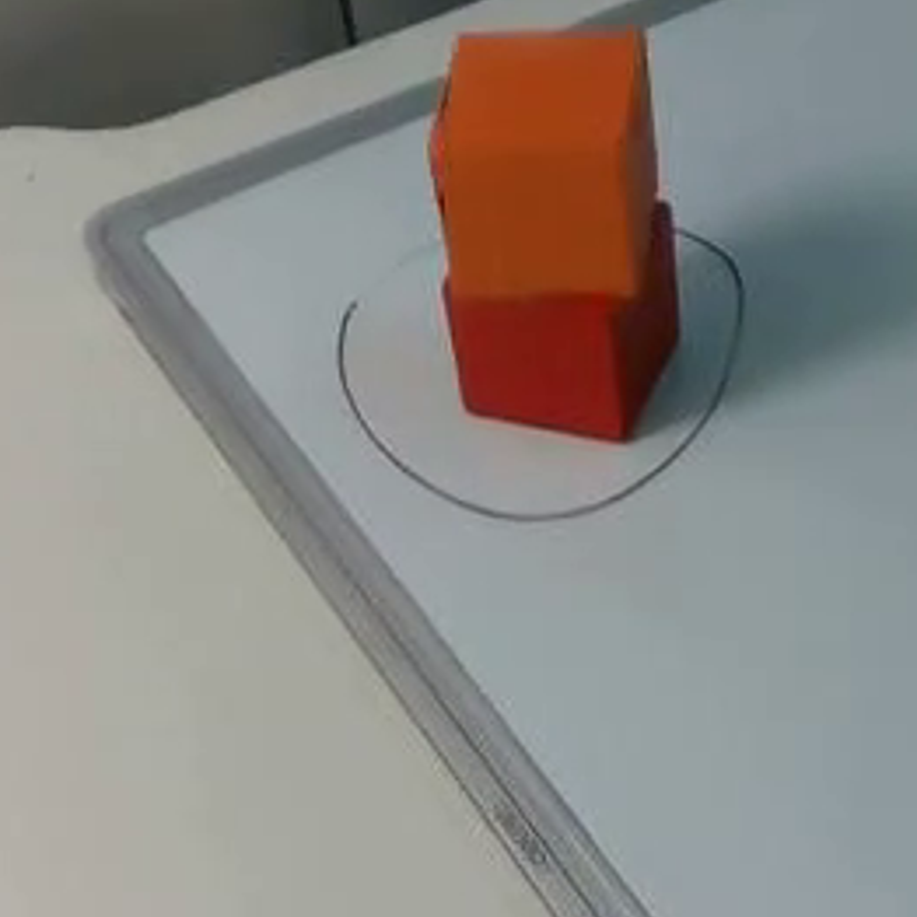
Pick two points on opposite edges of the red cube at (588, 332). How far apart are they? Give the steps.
True size: about 6.5 cm
Edge pixels: (455, 359), (678, 315)
Size in the image = sqrt((678 - 455)^2 + (359 - 315)^2) = 227 px
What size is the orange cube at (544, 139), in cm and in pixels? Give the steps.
True size: about 6.6 cm
Edge pixels: (544, 33), (544, 292)
Size in the image = 292 - 33 = 259 px
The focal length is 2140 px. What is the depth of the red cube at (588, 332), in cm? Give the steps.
Distance = focal length * true size / size in the image = 2140 * 6.5 / 227 = 61.3 cm
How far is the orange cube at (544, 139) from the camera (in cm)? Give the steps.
Distance = focal length * true size / size in the image = 2140 * 6.6 / 259 = 54.5 cm
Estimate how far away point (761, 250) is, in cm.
65.9
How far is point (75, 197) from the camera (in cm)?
71.8
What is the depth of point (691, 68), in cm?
72.5
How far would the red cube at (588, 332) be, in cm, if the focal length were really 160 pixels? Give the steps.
Distance = focal length * true size / size in the image = 160 * 6.5 / 227 = 4.6 cm
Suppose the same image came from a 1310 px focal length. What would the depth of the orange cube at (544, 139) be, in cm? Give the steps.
Distance = focal length * true size / size in the image = 1310 * 6.6 / 259 = 33.4 cm
